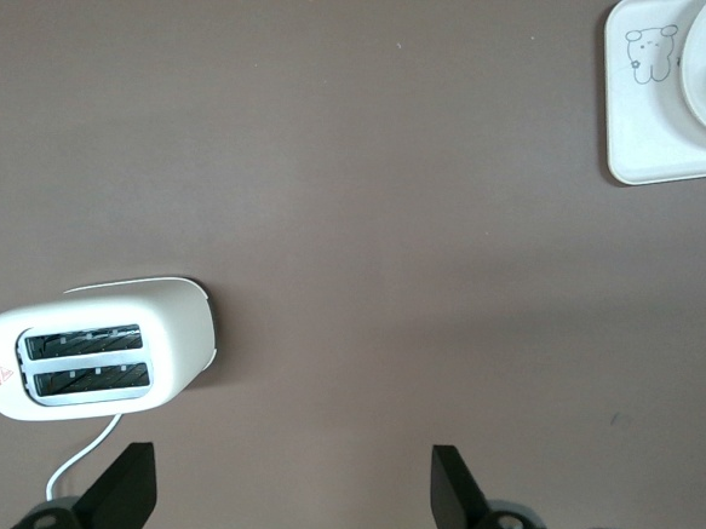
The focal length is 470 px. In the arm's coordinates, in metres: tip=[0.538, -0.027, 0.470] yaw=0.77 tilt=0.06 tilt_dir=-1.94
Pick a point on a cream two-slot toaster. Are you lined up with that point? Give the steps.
Cream two-slot toaster: at (95, 362)
Going straight down, the gripper lands at: (333, 302)
Gap right in the picture ≈ -0.257 m
Gap up in the picture ≈ -0.045 m
Picture right, in the arm's axes = (cos(yaw), sin(yaw)) = (cos(0.77), sin(0.77)) = (0.718, 0.696)
Picture up, in the arm's axes = (-sin(yaw), cos(yaw)) = (-0.696, 0.718)
Move = gap right × picture right + gap up × picture up = -0.257 × (0.718, 0.696) + (-0.045) × (-0.696, 0.718) = (-0.153, -0.211) m
Goal = tip + move = (0.538, -0.027) + (-0.153, -0.211) = (0.385, -0.238) m
Distance to move = √((-0.153)² + (-0.211)²) = 0.261 m
Lined up (within 0.02 m)? 0.261 ≥ 0.02, so no
